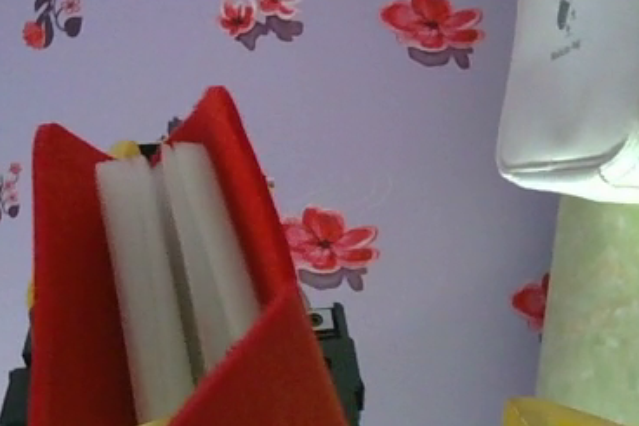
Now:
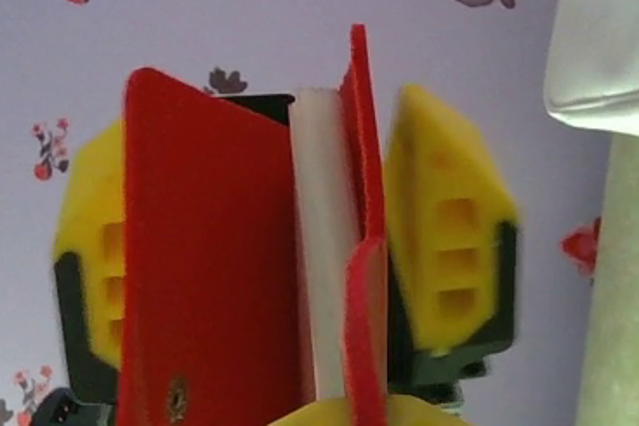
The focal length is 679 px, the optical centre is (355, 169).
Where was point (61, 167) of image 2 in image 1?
[11, 213]
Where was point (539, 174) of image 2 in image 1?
[490, 230]
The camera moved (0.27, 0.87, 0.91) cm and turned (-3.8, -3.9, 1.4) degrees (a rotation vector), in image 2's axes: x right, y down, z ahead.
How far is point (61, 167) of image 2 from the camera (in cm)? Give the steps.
Same point in image 1: (11, 213)
Lens distortion: small
With the camera's turn undone = (11, 213) rotated by (3.8, 3.9, -1.4) degrees = (69, 175)
Shift in x = 69 - 61 = 8 px, too small to triangulate
Estimated depth: about 72.3 cm
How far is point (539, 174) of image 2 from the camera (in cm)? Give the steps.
Same point in image 1: (490, 230)
Lens distortion: small
With the camera's turn undone = (490, 230) rotated by (3.8, 3.9, -1.4) degrees = (539, 181)
Shift in y = 181 - 174 = 7 px, too small to triangulate
Estimated depth: about 73.2 cm
